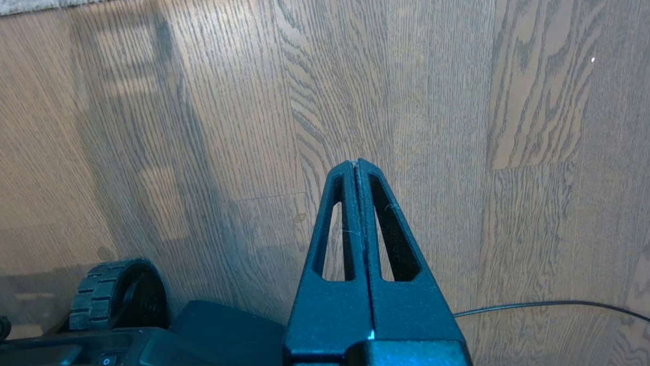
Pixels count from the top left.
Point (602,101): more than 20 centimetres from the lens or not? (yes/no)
yes
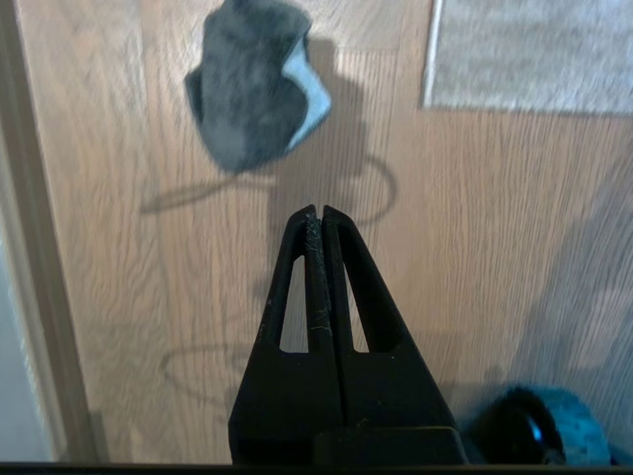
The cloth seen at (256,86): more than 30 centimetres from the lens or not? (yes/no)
yes
